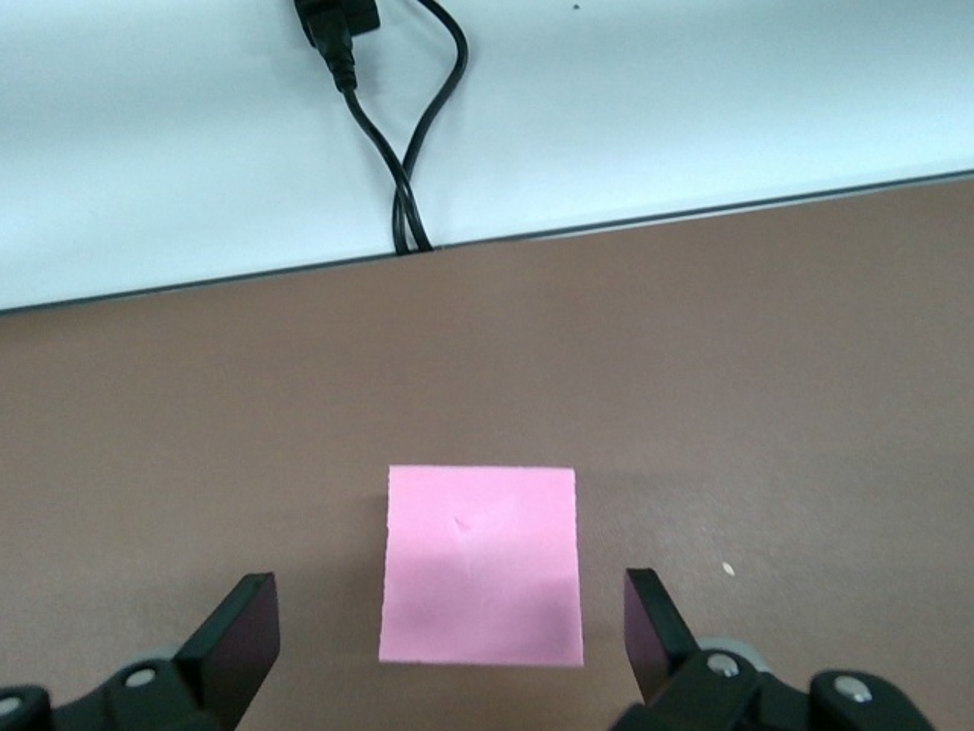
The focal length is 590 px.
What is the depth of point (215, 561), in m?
0.249
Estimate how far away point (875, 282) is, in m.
0.270
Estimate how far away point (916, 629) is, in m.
0.223
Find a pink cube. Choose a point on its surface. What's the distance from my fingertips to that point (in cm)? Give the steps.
Where the fingertips would meet: pixel (451, 582), depth ≈ 16.4 cm
Pink cube: pixel (481, 564), depth ≈ 19.2 cm
Ahead = object depth − fingertip depth = 19.2 − 16.4 = 2.8 cm
Right of the fingertips ≈ 0.8 cm
Down from the fingertips ≈ 0.4 cm
Distance = √(ahead² + right² + down²) = √(2.8² + 0.8² + 0.4²) = 2.9 cm
